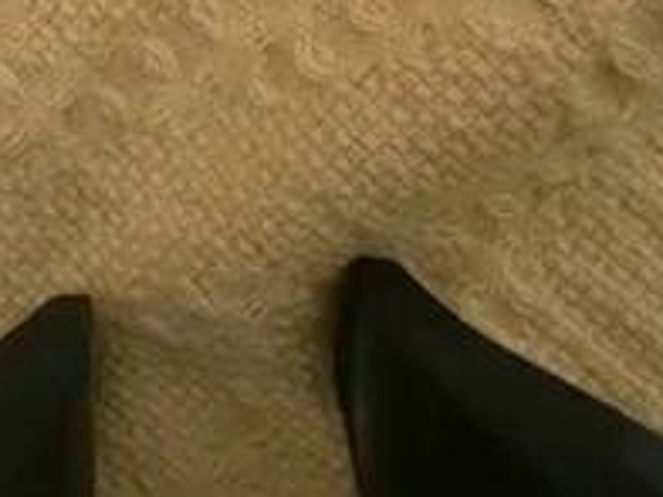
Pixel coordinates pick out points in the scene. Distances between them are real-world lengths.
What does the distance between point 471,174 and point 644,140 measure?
0.64 inches

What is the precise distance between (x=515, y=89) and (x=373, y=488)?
37 mm

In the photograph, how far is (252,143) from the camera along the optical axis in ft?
0.317

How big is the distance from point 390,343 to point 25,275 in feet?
0.111

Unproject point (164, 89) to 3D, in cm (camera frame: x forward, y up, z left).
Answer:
(9.7, 1.4, 1.5)

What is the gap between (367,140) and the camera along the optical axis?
0.096 metres

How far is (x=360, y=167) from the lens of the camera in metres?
0.096

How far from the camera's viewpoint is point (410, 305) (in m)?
0.100

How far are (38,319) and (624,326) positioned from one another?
0.051 m

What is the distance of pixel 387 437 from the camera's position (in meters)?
0.096

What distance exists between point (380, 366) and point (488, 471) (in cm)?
1.8

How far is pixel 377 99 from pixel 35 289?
36 millimetres

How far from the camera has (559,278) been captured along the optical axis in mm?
104

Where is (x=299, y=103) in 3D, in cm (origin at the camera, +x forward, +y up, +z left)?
(9.7, 1.3, 0.3)

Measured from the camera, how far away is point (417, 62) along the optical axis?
0.317 ft

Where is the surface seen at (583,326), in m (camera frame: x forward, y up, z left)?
(0.104, -0.007, -0.022)

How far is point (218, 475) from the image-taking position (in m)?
0.101

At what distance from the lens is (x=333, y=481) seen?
10.3 centimetres
